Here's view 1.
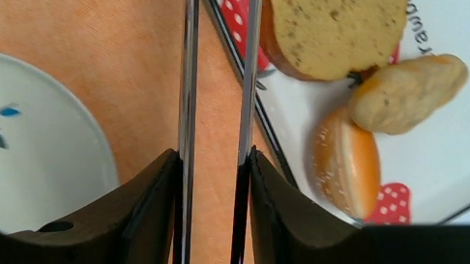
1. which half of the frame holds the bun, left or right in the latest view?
right
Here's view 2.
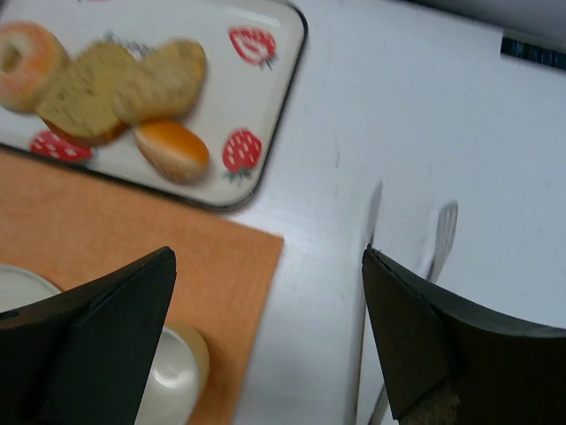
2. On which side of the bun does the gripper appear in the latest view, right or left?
right
